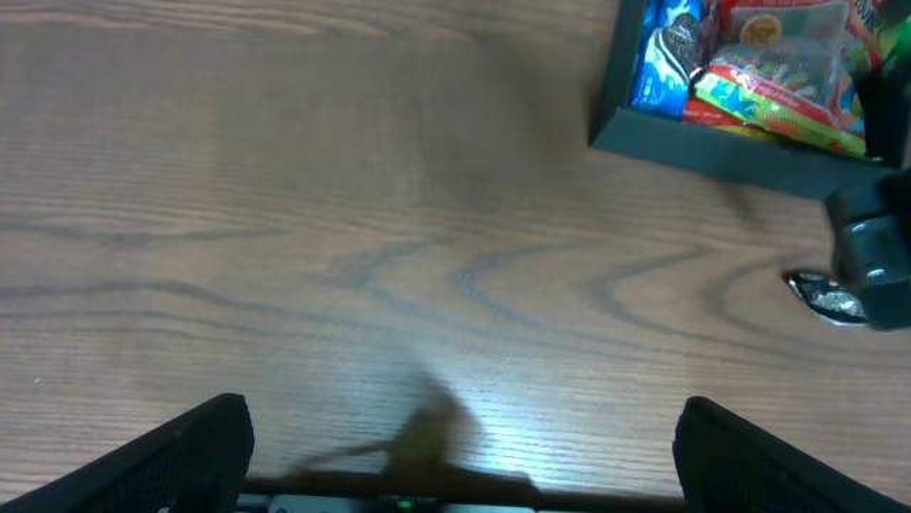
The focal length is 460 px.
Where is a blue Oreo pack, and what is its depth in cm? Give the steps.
Location: (665, 64)
Opposite edges: (640, 50), (696, 60)
Size in pixels = sqrt((696 - 640)^2 + (60 - 50)^2) = 57 px
True size ≈ 3.9 cm
Distance = focal length * true size / size in pixels = 460 * 3.9 / 57 = 31.5 cm
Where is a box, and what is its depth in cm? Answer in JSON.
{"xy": [799, 171], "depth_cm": 34.7}
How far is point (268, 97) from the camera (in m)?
0.41
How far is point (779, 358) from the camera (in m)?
0.38
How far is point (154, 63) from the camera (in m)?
0.41
